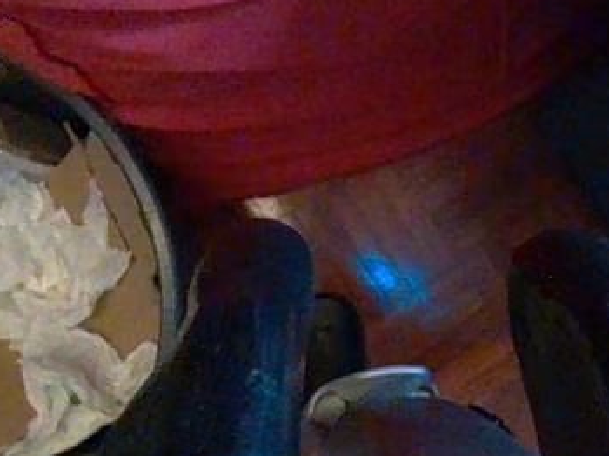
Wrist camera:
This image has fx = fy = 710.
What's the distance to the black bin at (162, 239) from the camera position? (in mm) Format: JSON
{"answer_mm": 350}

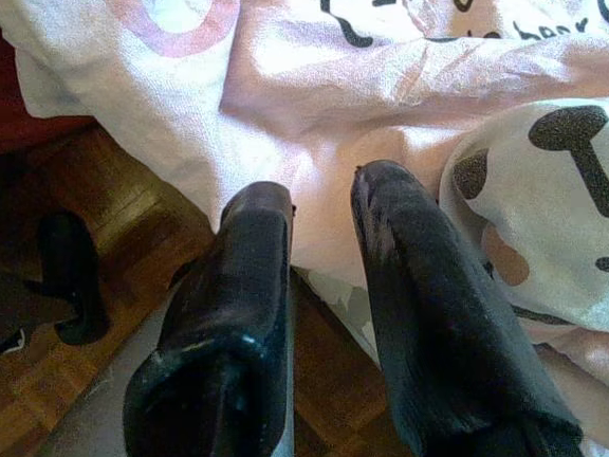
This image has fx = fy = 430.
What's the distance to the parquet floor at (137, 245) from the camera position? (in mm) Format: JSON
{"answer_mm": 654}

